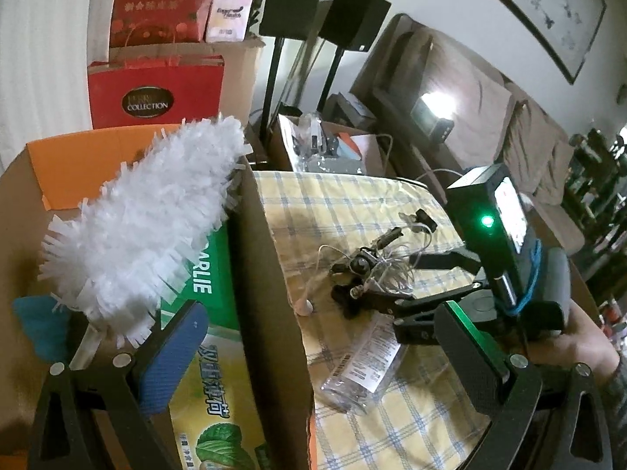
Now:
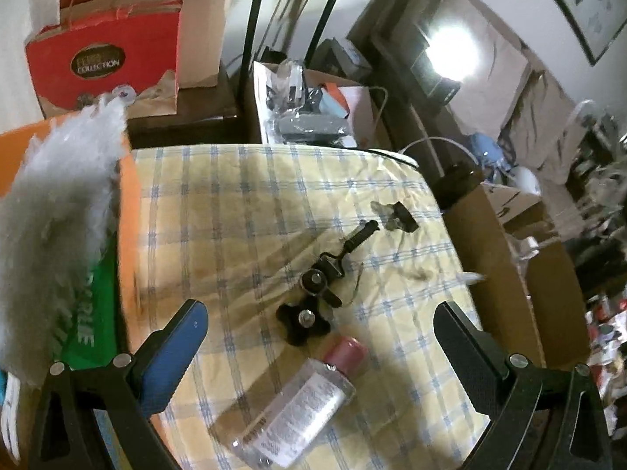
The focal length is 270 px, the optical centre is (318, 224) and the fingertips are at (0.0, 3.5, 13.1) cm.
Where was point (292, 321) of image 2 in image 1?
[345, 296]
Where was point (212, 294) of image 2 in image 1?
[295, 271]
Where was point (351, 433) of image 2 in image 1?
[416, 381]
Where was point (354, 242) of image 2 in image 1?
[385, 241]
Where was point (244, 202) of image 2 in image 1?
[308, 211]
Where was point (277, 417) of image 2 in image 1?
[361, 351]
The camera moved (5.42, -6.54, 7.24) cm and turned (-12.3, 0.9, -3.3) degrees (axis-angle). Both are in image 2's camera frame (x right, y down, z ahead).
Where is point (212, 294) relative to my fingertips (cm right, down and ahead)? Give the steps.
Same point in image 1: (295, 271)
Lens distortion: small
Without the rotation = (295, 271) rotated by (12.3, -0.9, 3.3) degrees = (290, 211)
Disparity in y = 211 - 294 = -83 px
Pixels from centre = 211 - 224 = -13 px
Depth = (focal length * move down - pixels from centre * move ahead) / disparity = (270 * (-6.54) - (-13) * 7.24) / (-83) = (-1765.8 - (-94.12)) / (-83) = -1671.68 / (-83) = 20.1 cm
Right of the camera ~ -8.6 cm
Down from the camera ~ 5.7 cm
From the fingertips = (right, down, depth) - fingertips = (-8.6, 5.7, 20.1) - (0.0, 3.5, 13.1) = (-8.6, 2.2, 7.0) cm
If I closed now, would that point be between the fingertips? no
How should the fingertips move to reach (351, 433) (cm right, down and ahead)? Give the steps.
Same point in image 1: (416, 381)
Lens distortion: too large to triangulate
Depth ~ 17.0 cm
Right of the camera ~ 2.7 cm
Down from the camera ~ 17.1 cm
From the fingertips = (right, down, depth) - fingertips = (2.7, 17.1, 17.0) - (0.0, 3.5, 13.1) = (2.7, 13.6, 3.9) cm
If I closed now, would that point be between the fingertips? no
